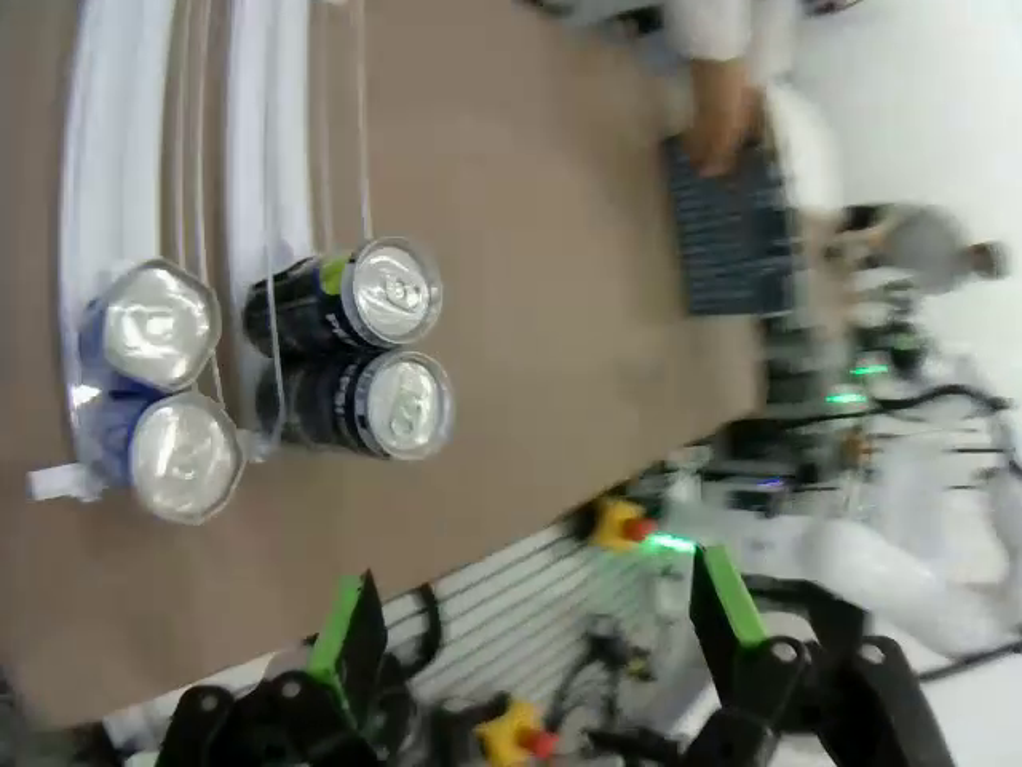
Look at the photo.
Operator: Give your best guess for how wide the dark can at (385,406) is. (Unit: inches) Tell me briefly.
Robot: Something like 2 inches.
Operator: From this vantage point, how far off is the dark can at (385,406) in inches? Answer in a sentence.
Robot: Its depth is about 11 inches.
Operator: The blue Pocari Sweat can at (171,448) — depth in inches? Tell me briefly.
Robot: Looks like 8 inches.
